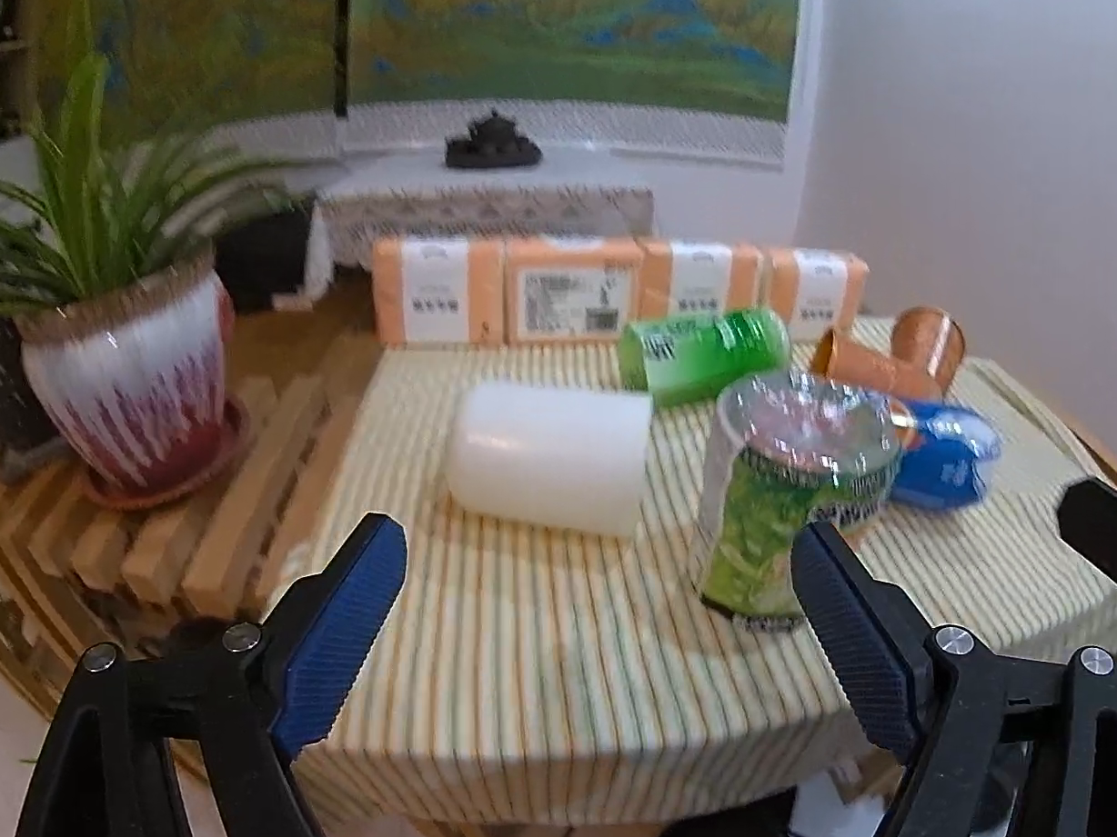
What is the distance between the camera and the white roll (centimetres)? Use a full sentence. Along the camera's viewing axis, the white roll is 25.3 centimeters out.
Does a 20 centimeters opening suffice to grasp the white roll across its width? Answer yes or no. yes
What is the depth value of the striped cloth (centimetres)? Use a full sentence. The range from the camera to the striped cloth is 20.7 centimeters.
